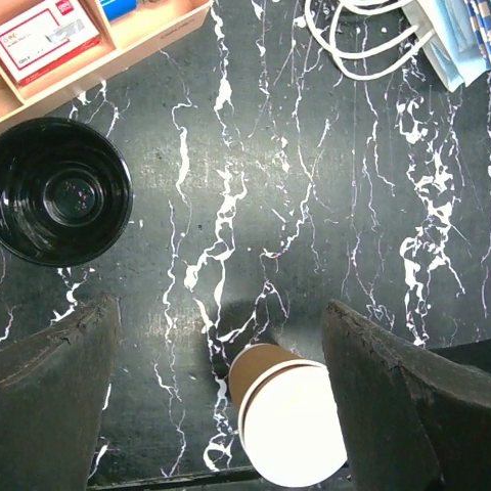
the paper cup @ <292, 419> lateral position vs fingertips: Right: 0.049m.
claw tip to the black cup @ <55, 190> distance: 0.245m.
the paper cup @ <292, 419> depth along approach from the jaw tips: 0.024m.
